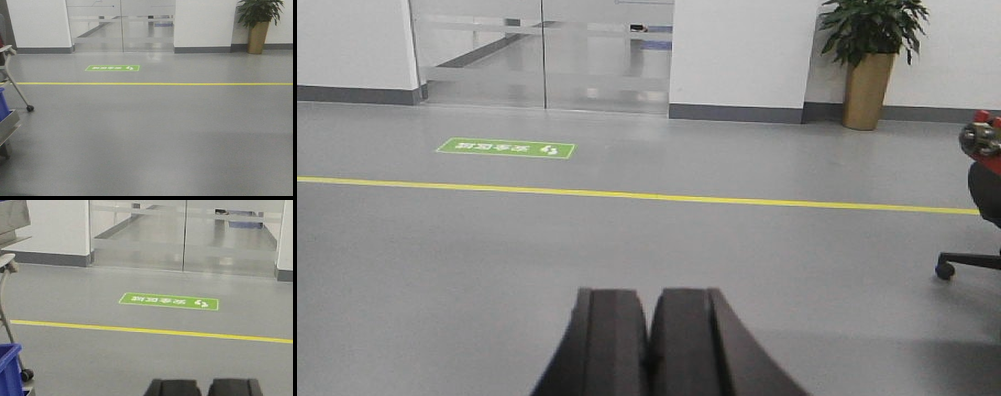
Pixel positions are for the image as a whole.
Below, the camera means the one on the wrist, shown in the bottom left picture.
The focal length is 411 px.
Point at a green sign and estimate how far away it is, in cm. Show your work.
Location: (168, 301)
Edge pixels: (120, 298), (218, 305)
Size in pixels = sqrt((218 - 120)^2 + (305 - 298)^2) = 98 px
Actual size ≈ 76.9 cm
Distance = focal length * actual size / size in pixels = 411 * 76.9 / 98 = 322.5 cm
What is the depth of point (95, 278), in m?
3.706
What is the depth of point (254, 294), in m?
3.526
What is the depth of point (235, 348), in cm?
245.1
